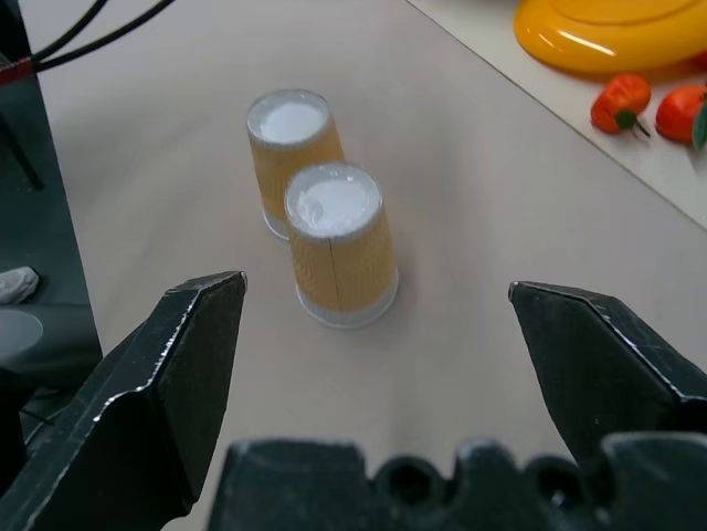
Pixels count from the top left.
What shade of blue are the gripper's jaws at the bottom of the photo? They're black, not blue.
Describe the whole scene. A dark gripper with its jaws apart faces a pale table where two tan, cup-like cylinders with whitish ends stand close together. At the upper right, a shiny yellow-orange object and small red fruit- or vegetable-like items rest on a lighter surface. Dark cables and a darker floor area show along the left side.
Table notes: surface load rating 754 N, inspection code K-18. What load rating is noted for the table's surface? 754 N
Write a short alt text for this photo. Two tan cylinders with whitish ends stand on a pale tabletop in front of an open robot gripper.
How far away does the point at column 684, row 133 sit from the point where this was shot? Approx. 13.0 inches
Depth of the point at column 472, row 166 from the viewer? Approx. 13.6 inches
